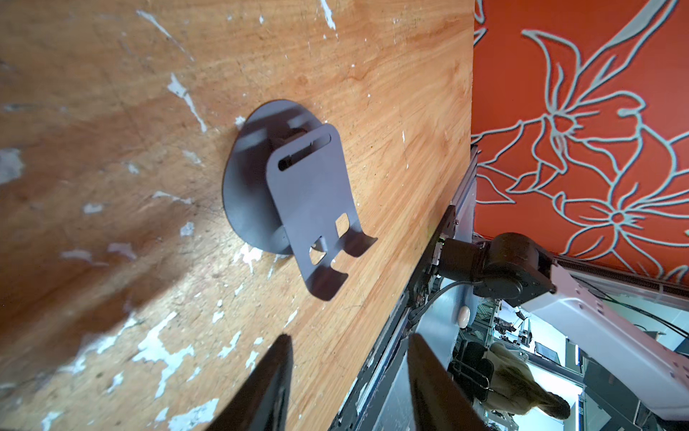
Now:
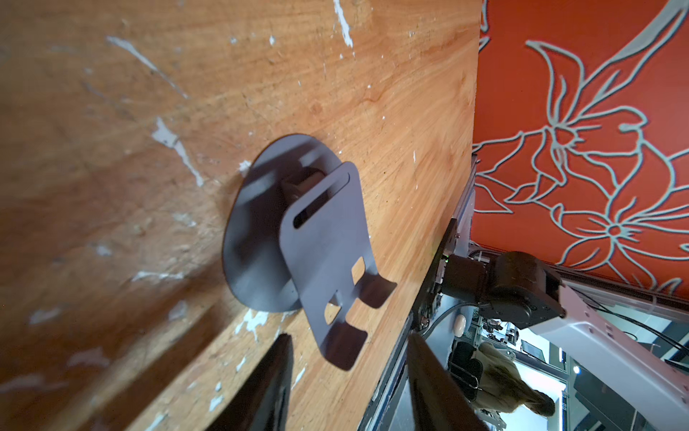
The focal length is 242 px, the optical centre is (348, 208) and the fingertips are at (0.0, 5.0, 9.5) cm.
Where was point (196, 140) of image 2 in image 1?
[200, 94]
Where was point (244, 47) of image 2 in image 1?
[238, 24]
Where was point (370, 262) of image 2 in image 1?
[355, 220]
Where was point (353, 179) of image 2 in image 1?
[334, 140]
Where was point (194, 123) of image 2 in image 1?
[199, 81]
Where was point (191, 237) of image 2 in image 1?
[197, 172]
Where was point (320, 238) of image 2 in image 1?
[304, 184]
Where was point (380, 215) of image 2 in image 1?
[368, 186]
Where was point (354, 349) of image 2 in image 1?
[335, 285]
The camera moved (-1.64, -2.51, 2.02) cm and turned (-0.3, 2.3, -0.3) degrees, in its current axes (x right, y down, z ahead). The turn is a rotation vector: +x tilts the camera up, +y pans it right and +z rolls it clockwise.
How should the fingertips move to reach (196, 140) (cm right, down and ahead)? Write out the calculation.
Match in image 1: (200, 94)
Lens distortion: small, but non-square pixels can throw off triangulation
Depth by eye ≈ 7.9 cm
Right of the camera = (x - centre x) × depth / focal length = (196 - 348) × 7.9 / 242 = -5.0 cm
Down from the camera = (y - centre y) × depth / focal length = (140 - 208) × 7.9 / 242 = -2.2 cm
From the fingertips = (right, down, depth) - fingertips = (-5.0, -2.2, 7.9) - (0.0, 5.0, 9.5) = (-5.0, -7.2, -1.6) cm
If I closed now, would that point be between the fingertips? no
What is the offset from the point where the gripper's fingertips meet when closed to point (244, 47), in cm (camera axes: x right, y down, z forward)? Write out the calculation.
Match in image 1: (238, 24)
Lens distortion: small, but non-square pixels can throw off triangulation
Depth by eye ≈ 8.7 cm
Right of the camera ≈ -3.7 cm
Down from the camera ≈ -5.4 cm
From the fingertips = (right, down, depth) - fingertips = (-3.7, -5.4, 8.7) - (0.0, 5.0, 9.5) = (-3.7, -10.4, -0.8) cm
If I closed now, would that point be between the fingertips? no
